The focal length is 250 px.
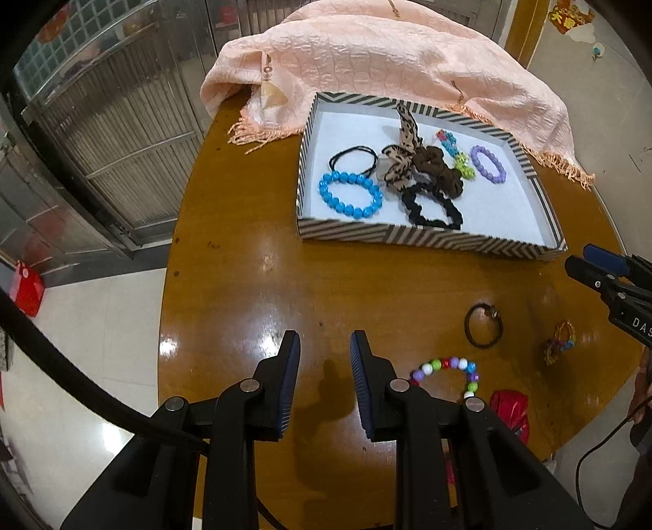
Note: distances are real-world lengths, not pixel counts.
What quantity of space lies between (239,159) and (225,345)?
0.229 m

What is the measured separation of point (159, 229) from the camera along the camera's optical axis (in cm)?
108.6

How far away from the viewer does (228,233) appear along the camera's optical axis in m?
0.243

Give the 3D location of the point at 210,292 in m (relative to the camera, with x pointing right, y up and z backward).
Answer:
(-0.110, -0.017, -0.218)

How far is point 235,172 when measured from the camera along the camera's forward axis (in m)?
0.277

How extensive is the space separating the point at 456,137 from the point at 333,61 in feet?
0.734

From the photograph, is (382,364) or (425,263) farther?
(425,263)

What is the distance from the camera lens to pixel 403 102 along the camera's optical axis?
28.7cm

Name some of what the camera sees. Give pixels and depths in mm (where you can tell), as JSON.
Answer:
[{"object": "striped tray", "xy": [428, 239], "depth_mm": 219}, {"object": "blue bead bracelet", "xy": [351, 195]}, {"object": "multicolour bead bracelet", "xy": [446, 364]}, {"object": "black hair tie", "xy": [484, 326]}]

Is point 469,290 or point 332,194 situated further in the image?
point 332,194

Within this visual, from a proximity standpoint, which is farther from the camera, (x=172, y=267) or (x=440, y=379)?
(x=172, y=267)

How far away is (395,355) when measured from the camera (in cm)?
19.8

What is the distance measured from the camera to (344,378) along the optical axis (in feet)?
0.626

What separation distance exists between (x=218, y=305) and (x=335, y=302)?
108mm

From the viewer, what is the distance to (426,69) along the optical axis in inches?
11.27

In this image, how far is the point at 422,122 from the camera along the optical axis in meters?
0.313

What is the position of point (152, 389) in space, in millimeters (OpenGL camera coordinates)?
(-819, -543, -877)

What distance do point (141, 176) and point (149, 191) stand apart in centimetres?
9.4
